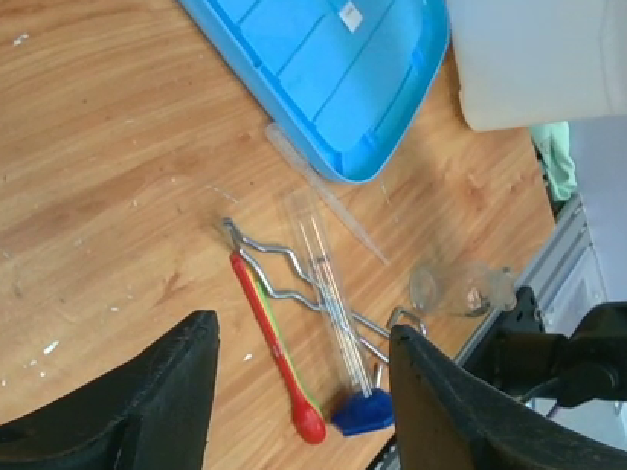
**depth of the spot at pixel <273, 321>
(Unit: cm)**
39.0

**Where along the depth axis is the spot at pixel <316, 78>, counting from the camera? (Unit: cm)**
43.3

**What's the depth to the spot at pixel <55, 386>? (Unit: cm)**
28.8

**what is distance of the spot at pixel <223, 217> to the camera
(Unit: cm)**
37.1

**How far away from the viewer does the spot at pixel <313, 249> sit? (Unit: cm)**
42.6

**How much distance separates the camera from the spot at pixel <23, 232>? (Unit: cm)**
28.4

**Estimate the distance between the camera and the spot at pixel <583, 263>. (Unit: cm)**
79.1

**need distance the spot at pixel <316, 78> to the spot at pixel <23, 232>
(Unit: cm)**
23.4

